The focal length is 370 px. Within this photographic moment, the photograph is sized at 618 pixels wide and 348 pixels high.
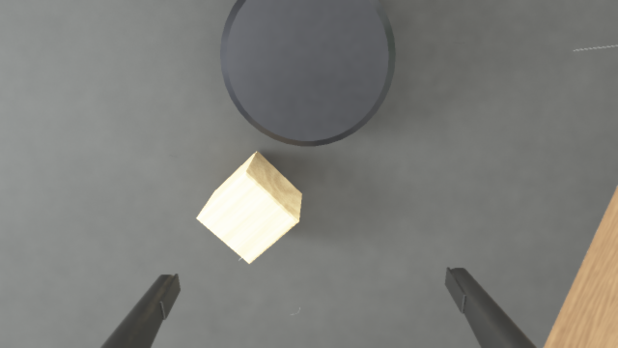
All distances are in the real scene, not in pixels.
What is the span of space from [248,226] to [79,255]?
0.142m

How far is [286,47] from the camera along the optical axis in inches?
6.81

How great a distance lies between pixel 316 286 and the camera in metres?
0.261

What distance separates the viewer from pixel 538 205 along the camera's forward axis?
23.5 centimetres

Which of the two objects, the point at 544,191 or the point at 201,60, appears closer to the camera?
the point at 201,60

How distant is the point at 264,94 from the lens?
0.181 meters

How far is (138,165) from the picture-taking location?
0.233 metres

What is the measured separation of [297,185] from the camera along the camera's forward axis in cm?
23.5

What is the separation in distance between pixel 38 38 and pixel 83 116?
4.7cm

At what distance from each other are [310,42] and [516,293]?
8.78 inches

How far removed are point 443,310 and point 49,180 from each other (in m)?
0.282

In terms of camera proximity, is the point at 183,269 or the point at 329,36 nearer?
the point at 329,36

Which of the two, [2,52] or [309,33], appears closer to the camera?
[309,33]

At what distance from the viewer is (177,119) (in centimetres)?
22.2

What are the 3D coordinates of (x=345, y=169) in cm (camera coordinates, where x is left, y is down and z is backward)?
(-2.3, -0.3, -23.0)

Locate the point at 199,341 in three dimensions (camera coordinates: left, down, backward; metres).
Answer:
(0.084, 0.128, -0.282)

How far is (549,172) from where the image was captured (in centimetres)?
22.7
